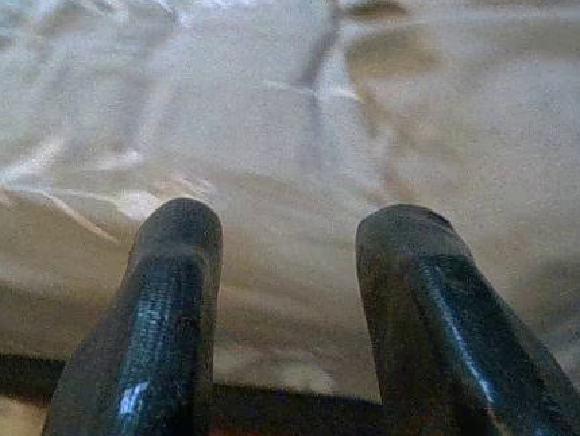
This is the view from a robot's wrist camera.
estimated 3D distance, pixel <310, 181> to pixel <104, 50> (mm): 213
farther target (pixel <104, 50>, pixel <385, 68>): pixel <104, 50>
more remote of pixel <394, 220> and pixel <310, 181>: pixel <310, 181>
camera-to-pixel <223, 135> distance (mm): 395
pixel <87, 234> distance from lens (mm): 377
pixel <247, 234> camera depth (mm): 370
